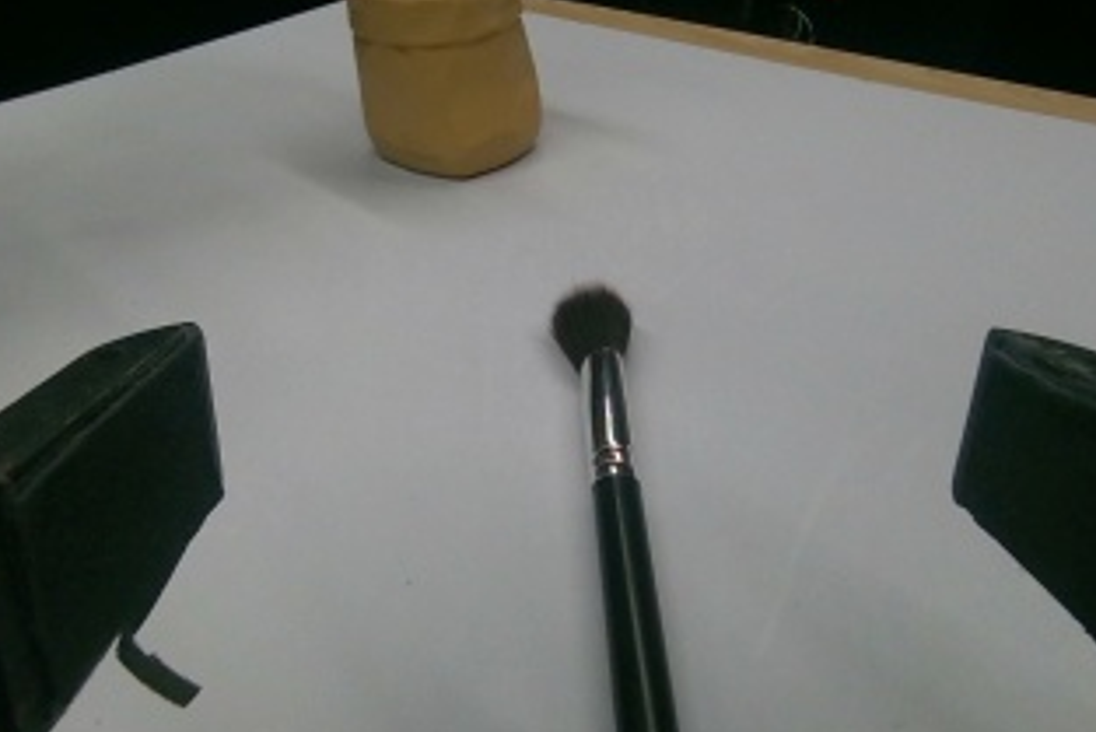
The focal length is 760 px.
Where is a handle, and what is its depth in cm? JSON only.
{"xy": [632, 604], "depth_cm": 15.8}
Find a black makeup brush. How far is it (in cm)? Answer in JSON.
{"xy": [590, 323], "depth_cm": 22.7}
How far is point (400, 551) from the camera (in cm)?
18.6
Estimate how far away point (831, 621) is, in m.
0.163
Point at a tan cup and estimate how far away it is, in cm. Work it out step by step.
Location: (449, 96)
Edge pixels: (362, 80), (531, 54)
Size in the image = √((531 - 362)² + (80 - 54)²) = 171 px
Physical size ≈ 7.6 cm
Depth = focal length · physical size / size in the image = 760 · 7.6 / 171 = 33.8 cm
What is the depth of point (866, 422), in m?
0.210
